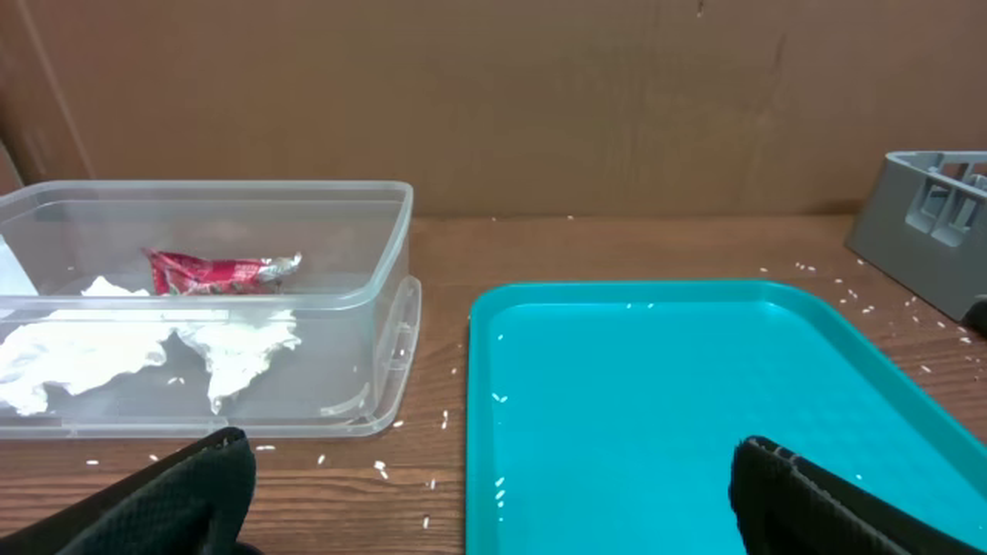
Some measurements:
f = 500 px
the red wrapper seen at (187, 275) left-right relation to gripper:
Left
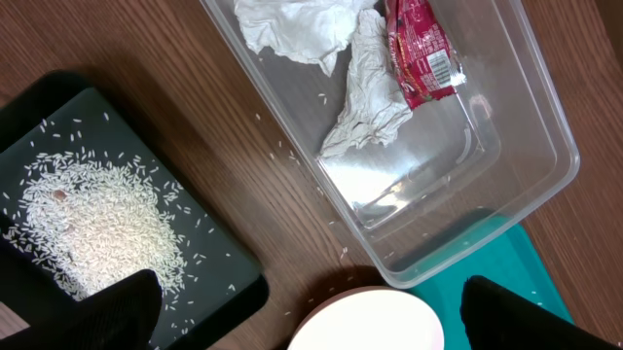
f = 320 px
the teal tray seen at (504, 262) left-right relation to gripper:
Right
